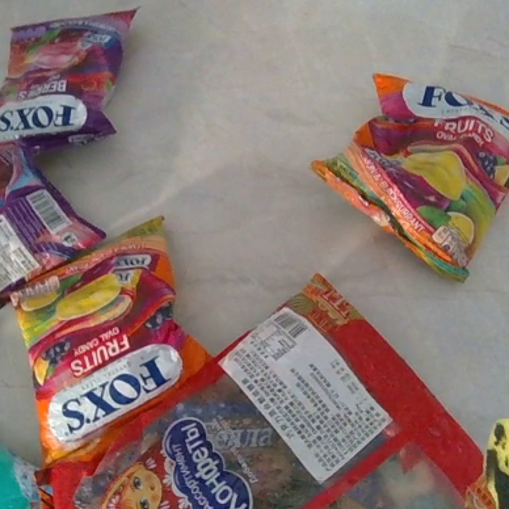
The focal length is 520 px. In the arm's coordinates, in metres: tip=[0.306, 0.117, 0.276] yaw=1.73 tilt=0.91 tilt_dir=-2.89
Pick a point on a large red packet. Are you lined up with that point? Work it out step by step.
Large red packet: at (183, 493)
Spot straight below the gripper: (276, 482)
Offset right in the image ≈ -0.051 m
Offset up in the image ≈ -0.006 m
Image right, in the arm's axes = (cos(yaw), sin(yaw)) = (cos(1.73), sin(1.73)) = (-0.159, 0.987)
Image up, in the arm's axes = (-sin(yaw), cos(yaw)) = (-0.987, -0.159)
Move = offset right · image right + offset up · image up = -0.051 · (-0.159, 0.987) + (-0.006) · (-0.987, -0.159) = (0.014, -0.049) m
New position = tip + move = (0.306, 0.117) + (0.014, -0.049) = (0.320, 0.068) m
Distance to move = √(0.014² + (-0.049)²) = 0.051 m
Lined up (within 0.02 m)? 0.051 ≥ 0.02, so no
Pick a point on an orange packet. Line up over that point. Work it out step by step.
Orange packet: at (110, 349)
Spot straight below the gripper: (276, 482)
Offset right in the image ≈ -0.105 m
Offset up in the image ≈ 0.082 m
Image right, in the arm's axes = (cos(yaw), sin(yaw)) = (cos(1.73), sin(1.73)) = (-0.159, 0.987)
Image up, in the arm's axes = (-sin(yaw), cos(yaw)) = (-0.987, -0.159)
Move = offset right · image right + offset up · image up = -0.105 · (-0.159, 0.987) + 0.082 · (-0.987, -0.159) = (-0.064, -0.117) m
New position = tip + move = (0.306, 0.117) + (-0.064, -0.117) = (0.242, 0.000) m
Distance to move = √((-0.064)² + (-0.117)²) = 0.133 m
Lined up before the move (within 0.02 m)? 0.133 ≥ 0.02, so no
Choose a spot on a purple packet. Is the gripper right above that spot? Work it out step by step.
Purple packet: at (8, 228)
Spot straight below the gripper: (276, 482)
Offset right in the image ≈ -0.190 m
Offset up in the image ≈ 0.173 m
Image right, in the arm's axes = (cos(yaw), sin(yaw)) = (cos(1.73), sin(1.73)) = (-0.159, 0.987)
Image up, in the arm's axes = (-sin(yaw), cos(yaw)) = (-0.987, -0.159)
Move = offset right · image right + offset up · image up = -0.190 · (-0.159, 0.987) + 0.173 · (-0.987, -0.159) = (-0.141, -0.215) m
New position = tip + move = (0.306, 0.117) + (-0.141, -0.215) = (0.165, -0.098) m
Distance to move = √((-0.141)² + (-0.215)²) = 0.257 m
Lined up (within 0.02 m)? 0.257 ≥ 0.02, so no
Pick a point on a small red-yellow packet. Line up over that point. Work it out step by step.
Small red-yellow packet: at (430, 167)
Spot straight below the gripper: (276, 482)
Offset right in the image ≈ 0.111 m
Offset up in the image ≈ 0.189 m
Image right, in the arm's axes = (cos(yaw), sin(yaw)) = (cos(1.73), sin(1.73)) = (-0.159, 0.987)
Image up, in the arm's axes = (-sin(yaw), cos(yaw)) = (-0.987, -0.159)
Move = offset right · image right + offset up · image up = 0.111 · (-0.159, 0.987) + 0.189 · (-0.987, -0.159) = (-0.204, 0.080) m
New position = tip + move = (0.306, 0.117) + (-0.204, 0.080) = (0.102, 0.197) m
Distance to move = √((-0.204)² + 0.080²) = 0.219 m
Lined up before the move (within 0.02 m)? 0.219 ≥ 0.02, so no
